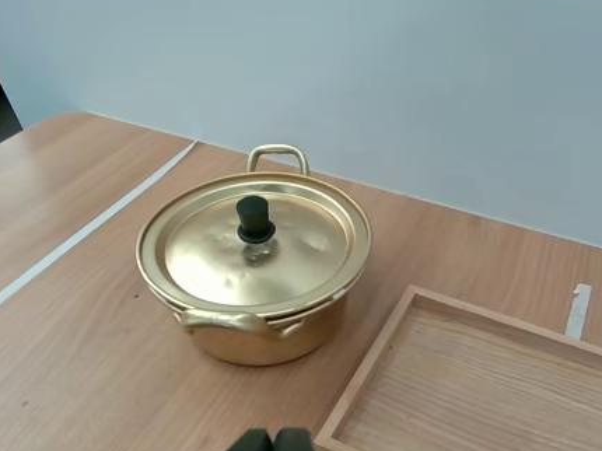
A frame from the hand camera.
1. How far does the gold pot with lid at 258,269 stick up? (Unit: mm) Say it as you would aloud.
One hundred millimetres
